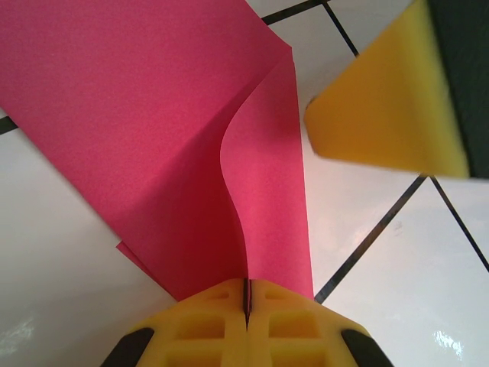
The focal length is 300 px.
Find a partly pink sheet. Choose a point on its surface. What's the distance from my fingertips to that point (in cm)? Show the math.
Where the fingertips would meet: at (247, 295), depth ≈ 9.4 cm
Partly pink sheet: at (127, 91), depth ≈ 9.5 cm
Ahead = object depth - fingertip depth = 9.5 - 9.4 = 0.1 cm
Right of the fingertips ≈ -3.8 cm
Down from the fingertips ≈ -6.4 cm
Total distance = sqrt(ahead^2 + right^2 + down^2) = sqrt(0.1^2 + (-3.8)^2 + (-6.4)^2) = 7.4 cm
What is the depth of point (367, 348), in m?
0.06
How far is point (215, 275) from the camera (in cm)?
9.3
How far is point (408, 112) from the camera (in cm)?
6.1
